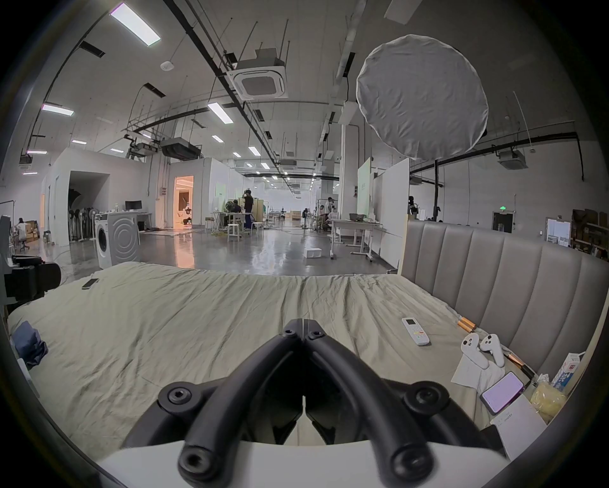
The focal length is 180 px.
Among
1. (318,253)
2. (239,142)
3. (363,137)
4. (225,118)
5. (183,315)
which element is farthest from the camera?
(239,142)

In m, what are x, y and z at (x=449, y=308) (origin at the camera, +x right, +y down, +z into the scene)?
(0.600, 0.268, 0.556)

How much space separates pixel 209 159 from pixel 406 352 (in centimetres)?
795.3

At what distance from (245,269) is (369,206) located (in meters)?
2.800

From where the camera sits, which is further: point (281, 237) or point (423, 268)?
point (281, 237)

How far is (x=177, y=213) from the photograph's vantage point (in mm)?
6301

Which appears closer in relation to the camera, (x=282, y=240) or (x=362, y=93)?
(x=362, y=93)

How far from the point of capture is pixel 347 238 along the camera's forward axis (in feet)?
17.852

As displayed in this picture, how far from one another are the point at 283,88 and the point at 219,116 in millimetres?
2158

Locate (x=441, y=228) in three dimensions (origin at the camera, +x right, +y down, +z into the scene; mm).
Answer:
(642, -75, 685)

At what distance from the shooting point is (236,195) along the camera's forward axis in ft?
23.794

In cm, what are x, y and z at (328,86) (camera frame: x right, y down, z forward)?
(72.4, -473.8, 404.6)

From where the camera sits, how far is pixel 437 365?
1.026 feet

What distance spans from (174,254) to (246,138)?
19.036ft

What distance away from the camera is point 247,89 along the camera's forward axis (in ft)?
8.242

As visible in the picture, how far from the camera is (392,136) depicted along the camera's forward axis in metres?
0.969

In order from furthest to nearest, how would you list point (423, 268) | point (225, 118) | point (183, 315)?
point (225, 118) > point (423, 268) > point (183, 315)

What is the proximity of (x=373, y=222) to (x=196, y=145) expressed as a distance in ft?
23.854

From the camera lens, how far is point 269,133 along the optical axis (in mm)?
6806

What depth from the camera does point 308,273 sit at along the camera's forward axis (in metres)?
2.556

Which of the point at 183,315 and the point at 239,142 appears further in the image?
the point at 239,142

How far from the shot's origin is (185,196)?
6364 millimetres

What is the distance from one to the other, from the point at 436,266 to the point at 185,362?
1.004 metres
